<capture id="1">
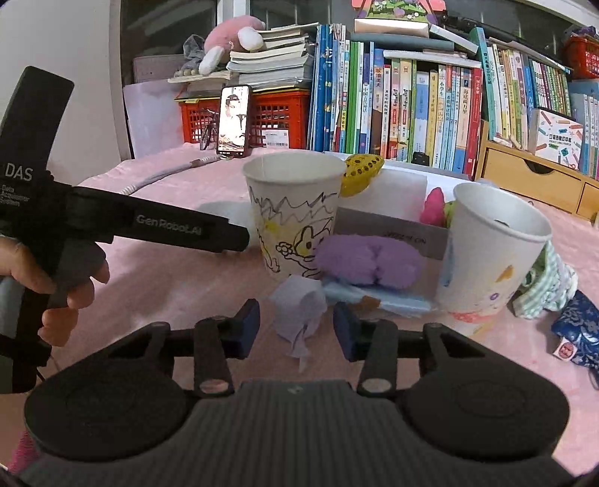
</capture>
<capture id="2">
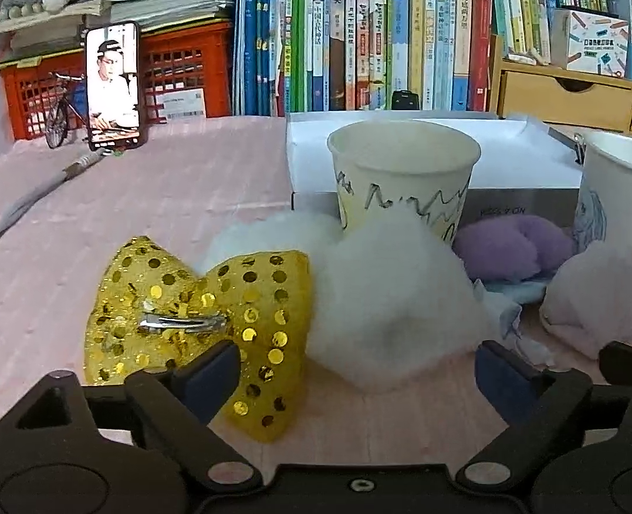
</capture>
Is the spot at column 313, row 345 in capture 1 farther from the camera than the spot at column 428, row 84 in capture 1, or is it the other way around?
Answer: That's the spot at column 428, row 84 in capture 1.
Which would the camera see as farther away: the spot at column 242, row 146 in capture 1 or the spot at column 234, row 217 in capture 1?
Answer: The spot at column 242, row 146 in capture 1, by depth.
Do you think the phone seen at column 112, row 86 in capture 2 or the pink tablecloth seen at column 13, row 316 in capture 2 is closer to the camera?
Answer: The pink tablecloth is in front.
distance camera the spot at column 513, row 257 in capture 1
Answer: Looks like 4.8in.
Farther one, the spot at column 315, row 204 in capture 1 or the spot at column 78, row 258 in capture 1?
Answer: Probably the spot at column 315, row 204 in capture 1.
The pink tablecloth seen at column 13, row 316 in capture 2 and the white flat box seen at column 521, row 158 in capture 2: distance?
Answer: I'd say 18.8in.
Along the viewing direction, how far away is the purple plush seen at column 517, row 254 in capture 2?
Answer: It's 8.3in away.
